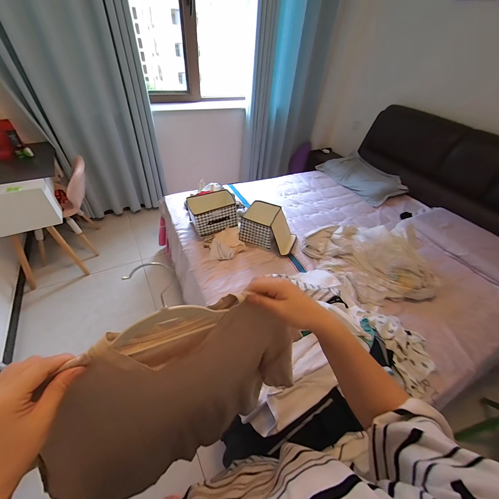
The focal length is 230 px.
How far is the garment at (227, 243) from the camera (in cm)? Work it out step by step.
Opposite edges: (209, 258), (245, 244)
True size ≈ 22.5 cm
Size in pixels = √((245 − 209)² + (258 − 244)²) = 39 px
Depth = focal length × true size ÷ size in pixels = 230 × 22.5 ÷ 39 = 132.7 cm
